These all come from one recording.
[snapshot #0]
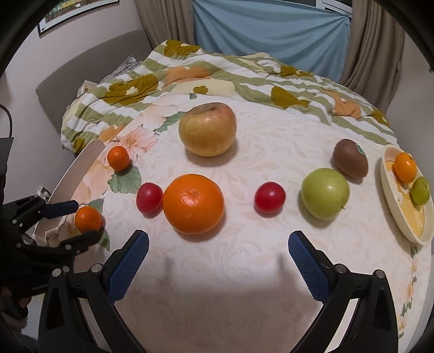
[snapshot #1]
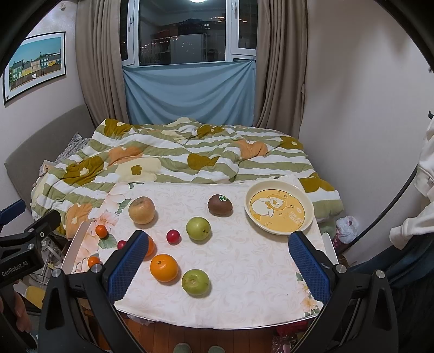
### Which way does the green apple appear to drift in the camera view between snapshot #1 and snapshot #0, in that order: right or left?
right

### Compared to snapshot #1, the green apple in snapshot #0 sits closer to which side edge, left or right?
right

